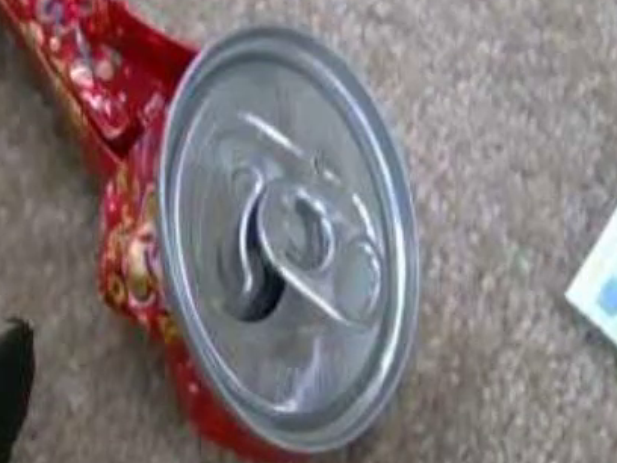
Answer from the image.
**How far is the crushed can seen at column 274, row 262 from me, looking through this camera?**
12.1 centimetres or so.

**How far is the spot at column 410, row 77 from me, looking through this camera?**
19.6 centimetres or so.

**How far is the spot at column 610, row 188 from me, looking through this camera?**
20.1 centimetres or so.

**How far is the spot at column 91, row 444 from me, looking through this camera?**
12.4 centimetres or so.

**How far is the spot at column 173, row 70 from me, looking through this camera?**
13.8 centimetres or so.

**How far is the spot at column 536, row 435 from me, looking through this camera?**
15.5 centimetres or so.

